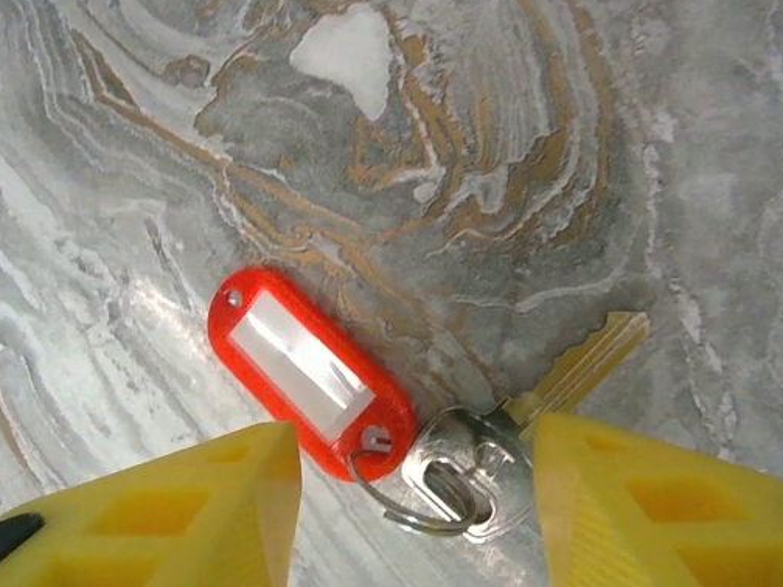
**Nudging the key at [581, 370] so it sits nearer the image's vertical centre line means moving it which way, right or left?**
Left

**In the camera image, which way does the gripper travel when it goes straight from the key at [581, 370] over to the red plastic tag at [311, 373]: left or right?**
Left

